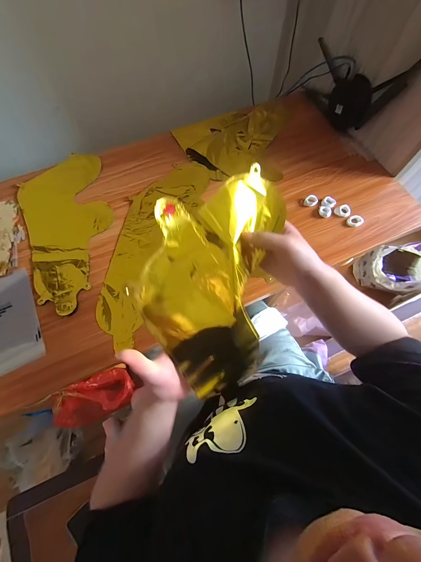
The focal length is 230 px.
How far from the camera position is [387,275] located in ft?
3.531

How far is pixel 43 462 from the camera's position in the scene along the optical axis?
2.879ft

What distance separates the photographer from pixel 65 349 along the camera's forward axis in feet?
1.380

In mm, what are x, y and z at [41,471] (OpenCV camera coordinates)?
(-651, 734, 869)

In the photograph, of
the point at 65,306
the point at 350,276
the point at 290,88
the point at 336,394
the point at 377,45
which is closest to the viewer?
the point at 336,394

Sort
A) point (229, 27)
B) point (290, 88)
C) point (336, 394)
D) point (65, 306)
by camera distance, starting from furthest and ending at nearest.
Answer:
1. point (290, 88)
2. point (229, 27)
3. point (65, 306)
4. point (336, 394)

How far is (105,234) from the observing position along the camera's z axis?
52.4 cm

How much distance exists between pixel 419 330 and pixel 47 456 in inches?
56.59

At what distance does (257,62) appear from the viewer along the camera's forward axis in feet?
2.626

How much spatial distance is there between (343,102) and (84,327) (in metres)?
0.838

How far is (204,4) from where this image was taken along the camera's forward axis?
0.607m

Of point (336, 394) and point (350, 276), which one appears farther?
point (350, 276)

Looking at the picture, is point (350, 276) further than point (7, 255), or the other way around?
point (350, 276)

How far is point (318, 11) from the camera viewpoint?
576 mm

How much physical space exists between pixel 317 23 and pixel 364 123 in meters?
0.293

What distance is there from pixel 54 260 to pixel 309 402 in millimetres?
549

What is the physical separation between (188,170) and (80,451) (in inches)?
44.56

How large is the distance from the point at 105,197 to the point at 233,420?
551mm

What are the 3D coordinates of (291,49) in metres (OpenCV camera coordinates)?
(0.251, -0.721, 0.704)

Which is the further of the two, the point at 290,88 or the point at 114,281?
the point at 290,88

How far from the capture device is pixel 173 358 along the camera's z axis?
30.2 cm

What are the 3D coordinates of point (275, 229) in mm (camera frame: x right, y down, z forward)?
(92, -74, 322)

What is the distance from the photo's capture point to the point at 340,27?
1.809ft
